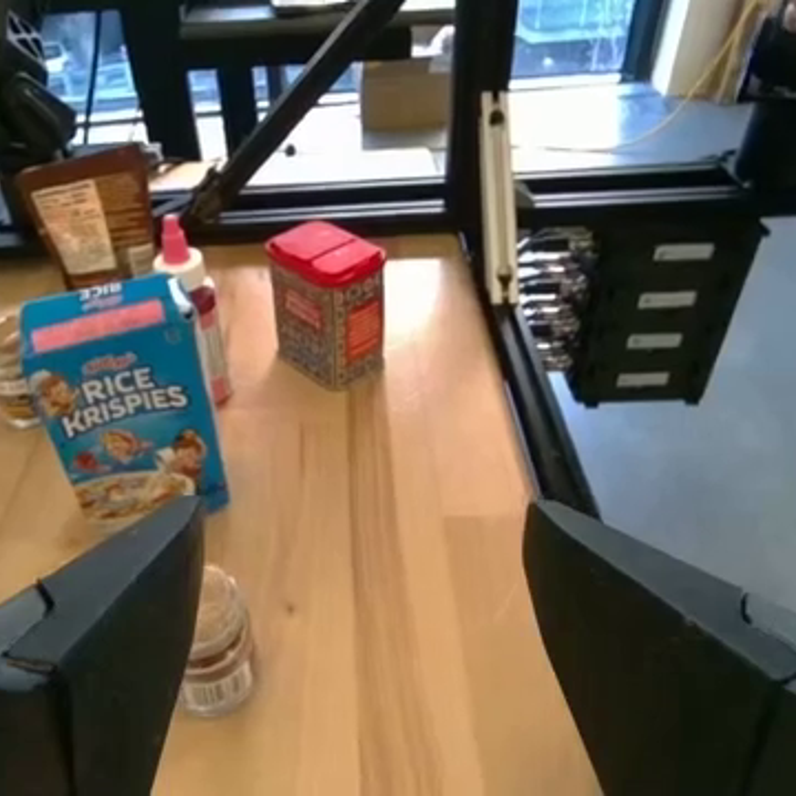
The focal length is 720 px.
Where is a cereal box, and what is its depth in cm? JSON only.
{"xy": [109, 332], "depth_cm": 30.0}
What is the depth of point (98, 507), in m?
0.356
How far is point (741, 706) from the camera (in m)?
0.061
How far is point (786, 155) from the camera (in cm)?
55.0
